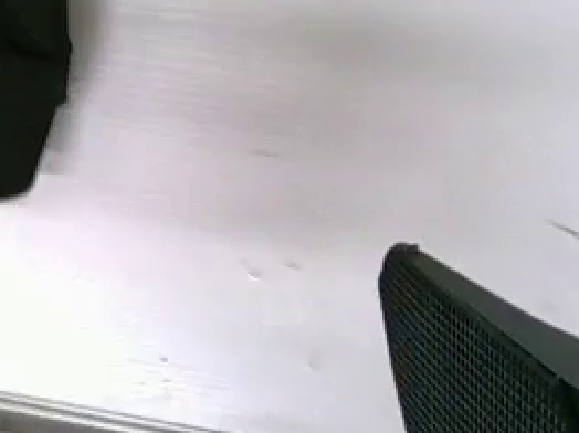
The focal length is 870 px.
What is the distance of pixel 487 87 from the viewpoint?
306mm

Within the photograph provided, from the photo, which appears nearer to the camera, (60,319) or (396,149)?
(396,149)

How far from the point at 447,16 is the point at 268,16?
0.059 metres

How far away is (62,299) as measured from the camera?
375mm

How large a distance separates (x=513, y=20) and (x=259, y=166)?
0.337 ft

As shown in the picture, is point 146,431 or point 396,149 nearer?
point 396,149

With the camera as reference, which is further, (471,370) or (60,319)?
(60,319)

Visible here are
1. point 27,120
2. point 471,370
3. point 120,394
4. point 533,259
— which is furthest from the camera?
point 120,394

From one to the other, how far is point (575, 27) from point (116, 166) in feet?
0.557

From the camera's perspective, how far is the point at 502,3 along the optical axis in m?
0.288

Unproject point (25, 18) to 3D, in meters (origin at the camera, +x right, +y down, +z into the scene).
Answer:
(-0.088, -0.066, 0.279)

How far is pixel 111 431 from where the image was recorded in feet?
1.387

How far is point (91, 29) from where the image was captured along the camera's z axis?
0.980 feet

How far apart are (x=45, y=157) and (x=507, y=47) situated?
0.174 meters

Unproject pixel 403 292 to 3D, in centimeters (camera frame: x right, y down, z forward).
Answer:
(1.7, 1.2, 14.2)

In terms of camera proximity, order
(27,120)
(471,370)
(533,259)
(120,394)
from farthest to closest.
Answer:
(120,394), (533,259), (27,120), (471,370)

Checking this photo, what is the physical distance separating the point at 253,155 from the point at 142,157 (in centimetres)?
4.3

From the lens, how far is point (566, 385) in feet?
0.304

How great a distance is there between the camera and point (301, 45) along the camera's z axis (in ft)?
0.983

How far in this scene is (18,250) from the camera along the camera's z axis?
0.360 metres

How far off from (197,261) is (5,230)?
3.24 inches

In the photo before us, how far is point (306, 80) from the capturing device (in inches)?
12.10

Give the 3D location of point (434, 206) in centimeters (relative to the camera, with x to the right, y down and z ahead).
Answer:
(5.3, -0.4, 33.5)
